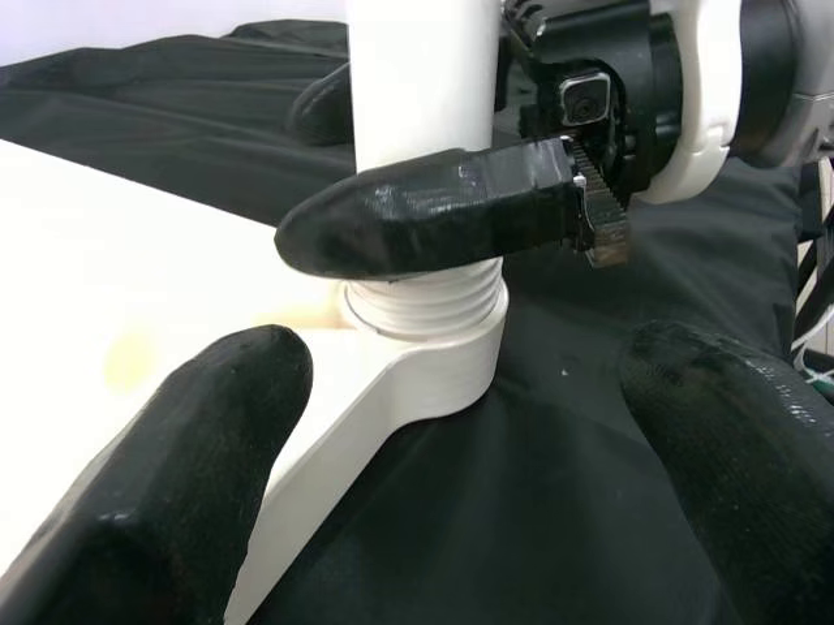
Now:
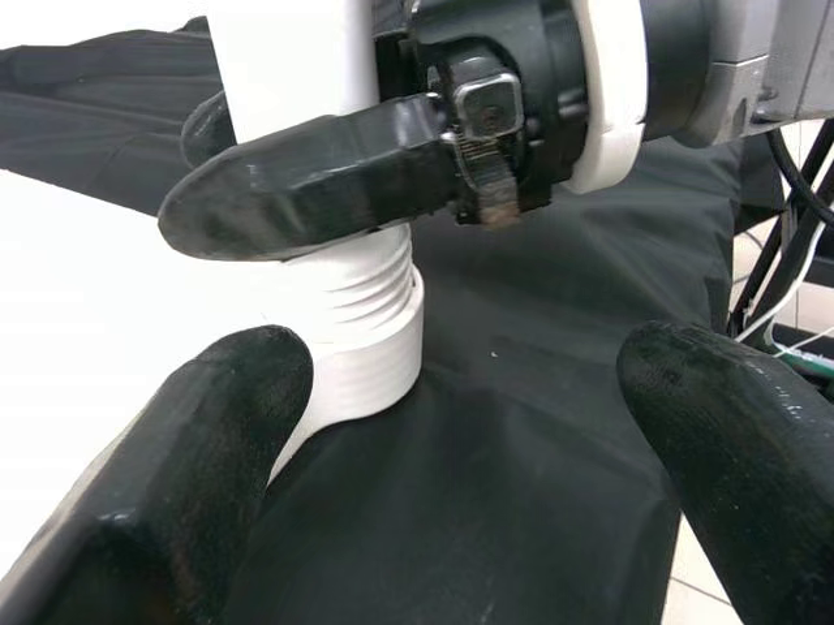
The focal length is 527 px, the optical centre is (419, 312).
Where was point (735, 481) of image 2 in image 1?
on the gripper
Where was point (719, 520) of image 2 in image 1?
on the gripper
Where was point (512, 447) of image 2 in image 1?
[591, 468]
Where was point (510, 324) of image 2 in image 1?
[579, 343]
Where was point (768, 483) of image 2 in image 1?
on the gripper
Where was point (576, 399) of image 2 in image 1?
hidden
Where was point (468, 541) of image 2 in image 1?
[552, 562]
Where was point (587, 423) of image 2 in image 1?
hidden
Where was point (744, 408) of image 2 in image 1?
on the gripper
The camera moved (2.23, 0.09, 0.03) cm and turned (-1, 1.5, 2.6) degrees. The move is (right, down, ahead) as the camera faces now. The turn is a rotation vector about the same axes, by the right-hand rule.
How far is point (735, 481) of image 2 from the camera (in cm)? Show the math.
Same point in image 1: it moves with the camera, so can't triangulate
Depth ≈ 6.8 cm
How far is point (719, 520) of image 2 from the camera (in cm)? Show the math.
Same point in image 1: it moves with the camera, so can't triangulate
Depth ≈ 7.2 cm
